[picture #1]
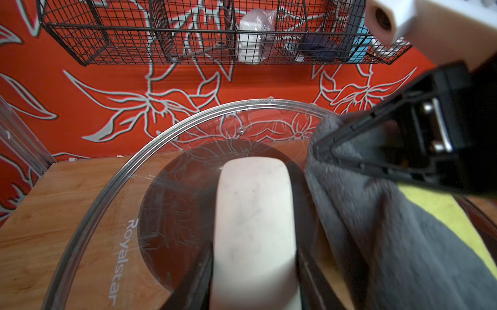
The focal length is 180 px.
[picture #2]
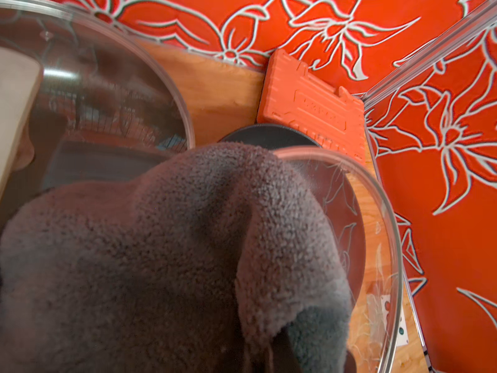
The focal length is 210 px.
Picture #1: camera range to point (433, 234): 9 cm
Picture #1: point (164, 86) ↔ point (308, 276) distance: 48 cm
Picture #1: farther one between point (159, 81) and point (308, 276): point (159, 81)
